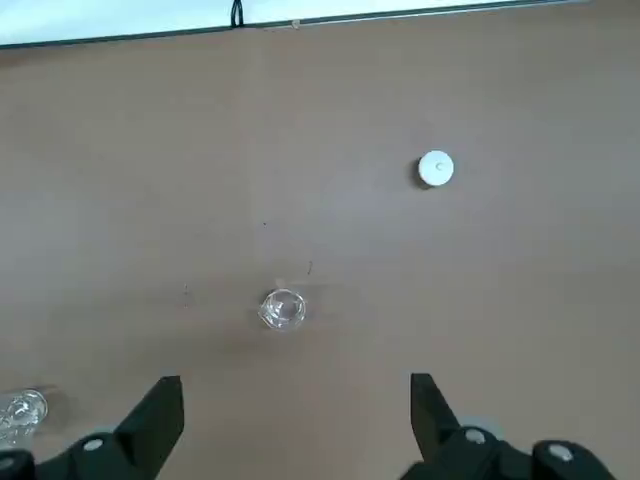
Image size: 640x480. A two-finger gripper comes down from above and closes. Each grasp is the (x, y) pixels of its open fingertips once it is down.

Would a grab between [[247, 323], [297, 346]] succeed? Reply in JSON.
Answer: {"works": false, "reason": "misses"}

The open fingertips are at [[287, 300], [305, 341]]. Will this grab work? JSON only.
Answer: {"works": false, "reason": "finger_hits_object"}

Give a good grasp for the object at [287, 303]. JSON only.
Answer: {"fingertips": [[259, 296], [309, 318]]}

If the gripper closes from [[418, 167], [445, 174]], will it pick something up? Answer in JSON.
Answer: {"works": false, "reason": "too_narrow"}

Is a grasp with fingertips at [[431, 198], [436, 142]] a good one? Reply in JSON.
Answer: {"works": true}

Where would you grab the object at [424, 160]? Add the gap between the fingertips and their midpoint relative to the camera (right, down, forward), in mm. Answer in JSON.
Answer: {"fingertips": [[420, 150], [442, 190]], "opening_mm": 71, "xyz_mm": [170, -110, 596]}

